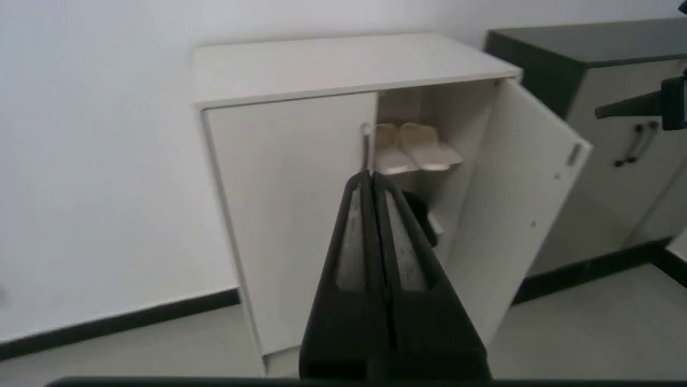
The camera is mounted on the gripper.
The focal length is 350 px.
Guess how far the point at (540,153) is from the lens.
Approx. 555mm

In terms of distance from the camera, does the point at (288,65) exceed the point at (441,29)? (yes/no)
No

Say which is nearer to the lens: the point at (229,211) or the point at (503,339).
The point at (229,211)

Give the 3D distance separating the point at (509,144) and the point at (288,65).
Approx. 400mm

